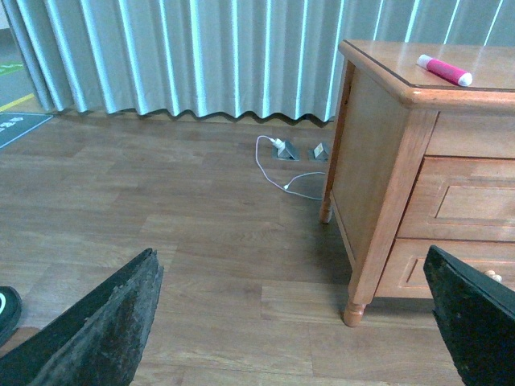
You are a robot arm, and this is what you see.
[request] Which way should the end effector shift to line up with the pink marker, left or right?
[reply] Right, I think.
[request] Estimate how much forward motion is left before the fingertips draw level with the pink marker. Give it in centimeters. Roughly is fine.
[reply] The pink marker: 35 cm.
